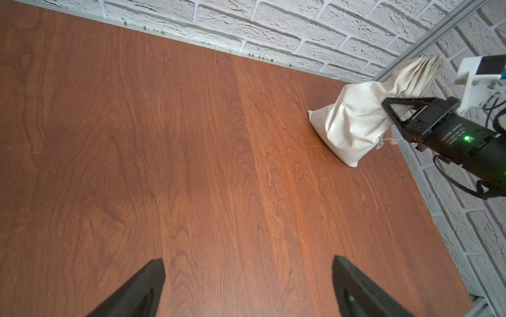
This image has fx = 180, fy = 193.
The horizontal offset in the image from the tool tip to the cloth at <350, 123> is 8.9 inches to the right.
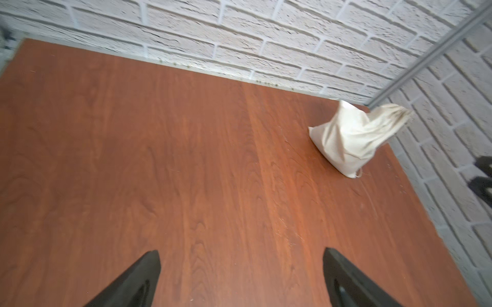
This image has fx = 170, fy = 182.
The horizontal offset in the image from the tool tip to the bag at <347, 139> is 9.9 inches to the right.
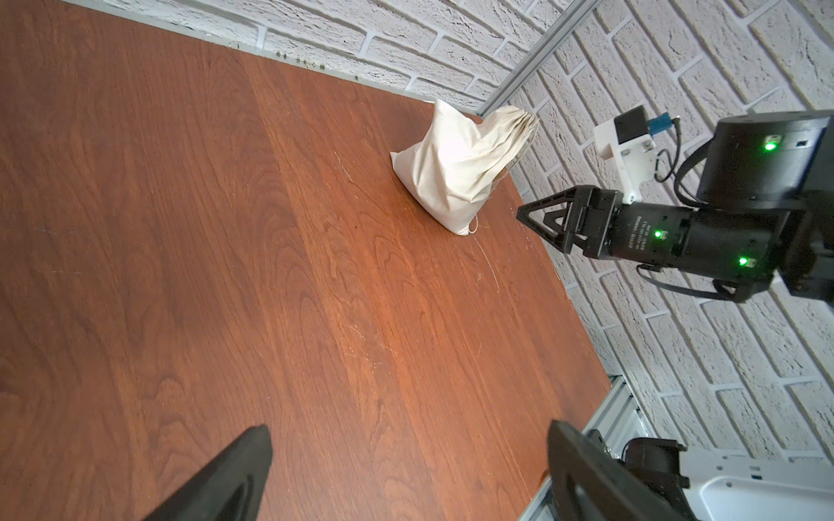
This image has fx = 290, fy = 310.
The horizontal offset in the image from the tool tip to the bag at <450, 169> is 2.2 inches to the right.
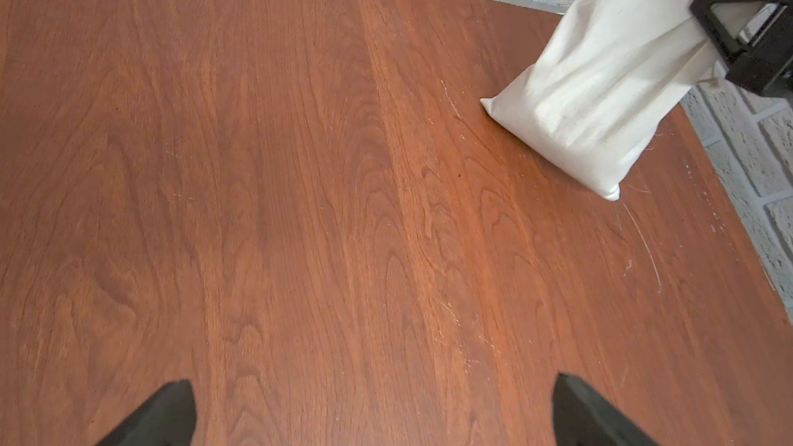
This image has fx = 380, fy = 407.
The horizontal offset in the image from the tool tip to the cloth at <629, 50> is 9.7 inches to the right.
